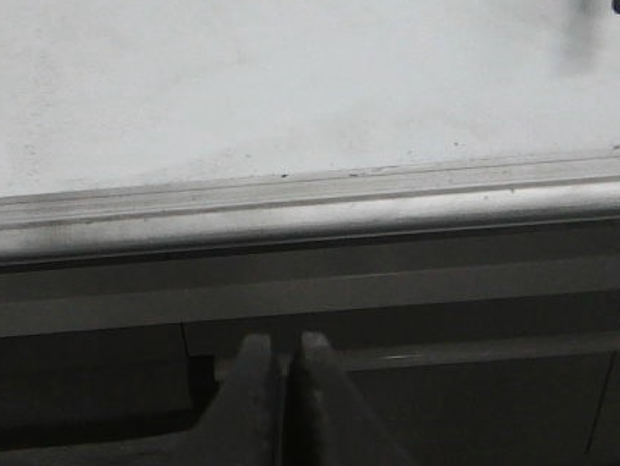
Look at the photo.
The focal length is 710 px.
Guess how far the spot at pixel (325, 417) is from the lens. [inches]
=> About 3.4 in from the camera.
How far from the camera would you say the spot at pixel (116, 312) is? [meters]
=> I'd say 0.243 m.
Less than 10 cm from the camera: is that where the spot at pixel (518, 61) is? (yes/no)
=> No
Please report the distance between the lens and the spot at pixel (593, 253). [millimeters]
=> The depth is 248 mm.
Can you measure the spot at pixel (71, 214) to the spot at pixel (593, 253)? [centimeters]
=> approx 17.4 cm
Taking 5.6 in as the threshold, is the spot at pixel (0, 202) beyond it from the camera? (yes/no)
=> Yes
